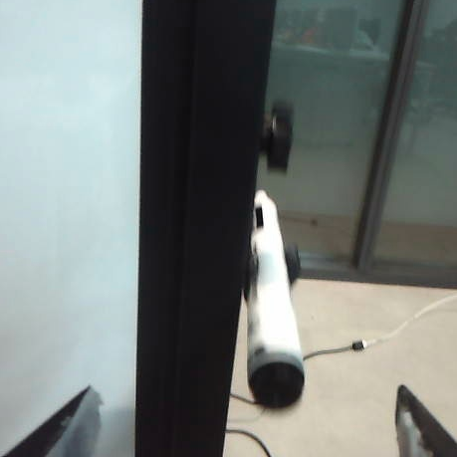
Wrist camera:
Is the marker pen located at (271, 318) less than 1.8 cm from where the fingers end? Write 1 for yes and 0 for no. 0
